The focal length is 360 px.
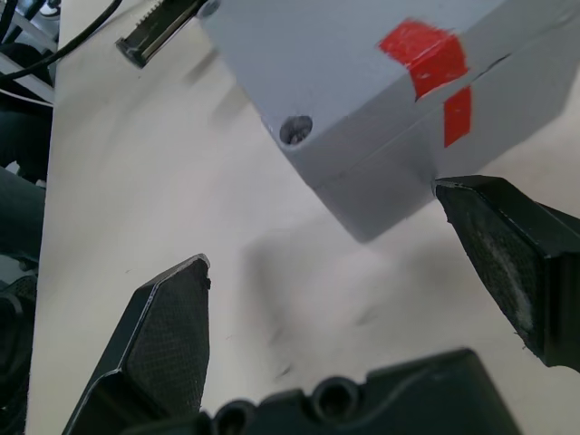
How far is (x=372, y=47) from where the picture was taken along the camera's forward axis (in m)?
0.07

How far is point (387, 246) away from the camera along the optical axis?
0.11m

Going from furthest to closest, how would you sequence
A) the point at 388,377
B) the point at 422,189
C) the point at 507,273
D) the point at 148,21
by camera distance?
the point at 148,21
the point at 422,189
the point at 507,273
the point at 388,377

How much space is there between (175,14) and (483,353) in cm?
20.1

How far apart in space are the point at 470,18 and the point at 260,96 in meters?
0.04

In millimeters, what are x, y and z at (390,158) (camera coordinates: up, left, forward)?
(13, -23, 81)

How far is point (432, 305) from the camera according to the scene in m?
0.10

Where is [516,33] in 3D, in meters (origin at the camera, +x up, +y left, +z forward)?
(0.037, -0.046, 0.071)

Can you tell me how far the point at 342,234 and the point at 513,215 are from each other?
5.5 centimetres

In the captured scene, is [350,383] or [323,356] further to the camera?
[323,356]

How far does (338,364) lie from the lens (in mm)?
98

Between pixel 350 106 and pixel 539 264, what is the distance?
0.144 ft

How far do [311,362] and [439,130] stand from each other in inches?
2.76

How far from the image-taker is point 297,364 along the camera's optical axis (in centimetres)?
10.1

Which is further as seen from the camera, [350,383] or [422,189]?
[422,189]

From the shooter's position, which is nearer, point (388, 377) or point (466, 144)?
point (388, 377)

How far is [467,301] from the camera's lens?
94 mm

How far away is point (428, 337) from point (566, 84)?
0.07 metres

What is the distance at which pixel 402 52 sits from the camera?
0.07 meters

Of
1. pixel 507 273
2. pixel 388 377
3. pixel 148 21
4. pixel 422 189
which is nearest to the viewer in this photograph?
pixel 388 377

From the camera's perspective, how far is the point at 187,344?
80mm

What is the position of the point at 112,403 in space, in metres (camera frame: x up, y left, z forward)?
(-0.033, 0.031, 0.061)

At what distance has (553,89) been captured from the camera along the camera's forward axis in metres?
0.09
